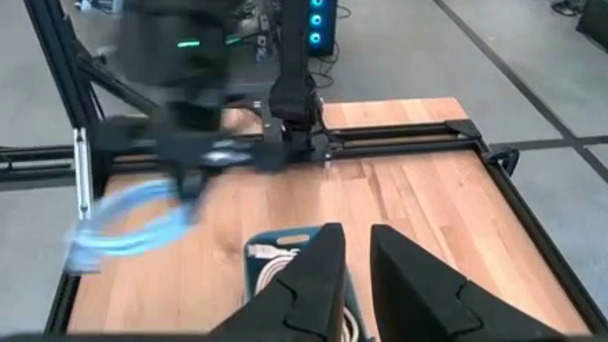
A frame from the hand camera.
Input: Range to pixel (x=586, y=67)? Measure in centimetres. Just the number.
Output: 293.8
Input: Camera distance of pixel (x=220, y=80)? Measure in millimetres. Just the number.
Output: 412
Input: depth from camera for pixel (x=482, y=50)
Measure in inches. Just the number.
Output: 121.6
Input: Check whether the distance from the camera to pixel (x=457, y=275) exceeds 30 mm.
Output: Yep
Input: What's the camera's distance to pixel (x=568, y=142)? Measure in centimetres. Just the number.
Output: 231.1
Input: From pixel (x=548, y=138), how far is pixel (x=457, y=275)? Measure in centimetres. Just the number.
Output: 260.4
